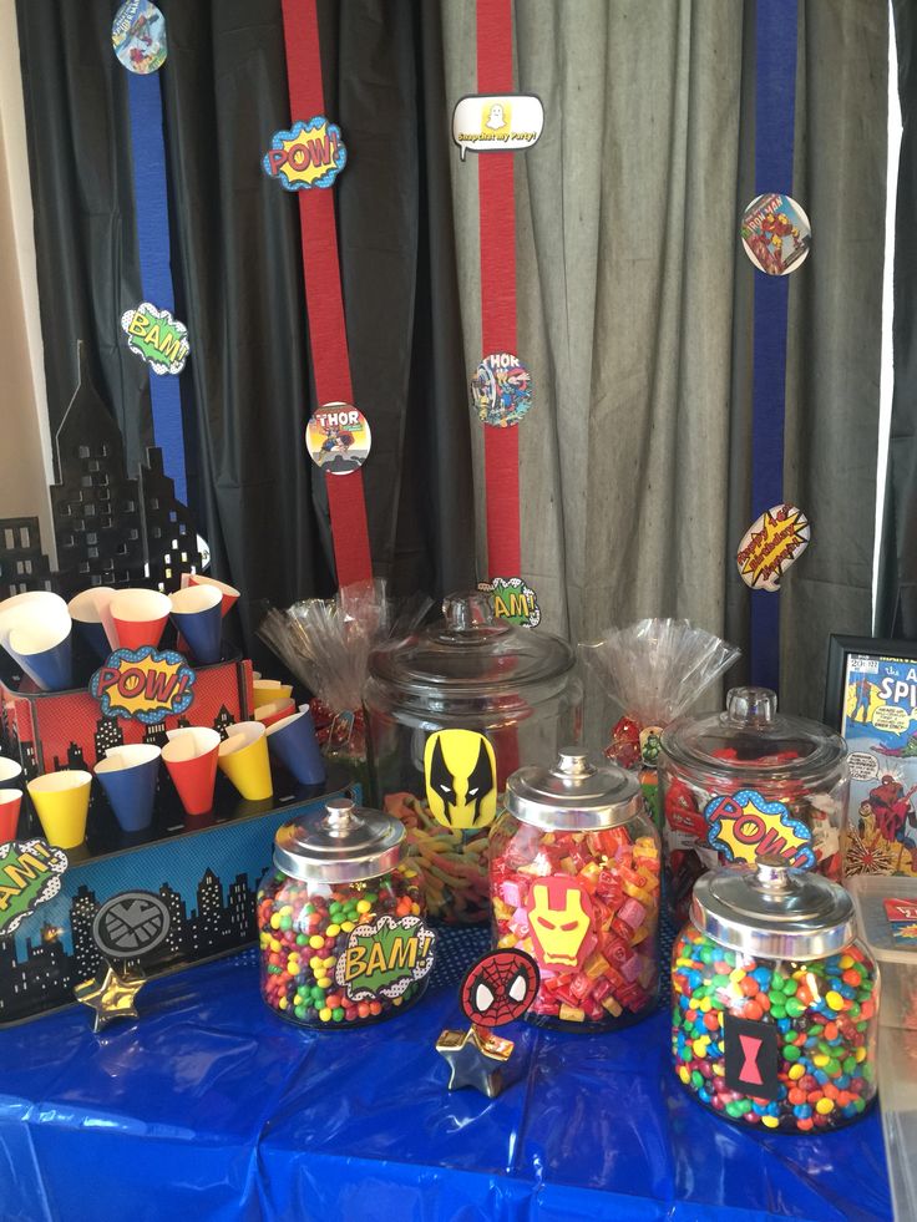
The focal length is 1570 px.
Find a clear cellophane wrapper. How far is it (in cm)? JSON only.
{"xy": [654, 684], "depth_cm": 145.8}
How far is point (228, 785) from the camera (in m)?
1.382
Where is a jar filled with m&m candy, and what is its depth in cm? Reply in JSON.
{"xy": [774, 999], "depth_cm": 111.6}
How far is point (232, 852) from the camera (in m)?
1.334
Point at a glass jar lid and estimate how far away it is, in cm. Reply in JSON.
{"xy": [469, 653], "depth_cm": 142.2}
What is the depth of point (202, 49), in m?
1.624
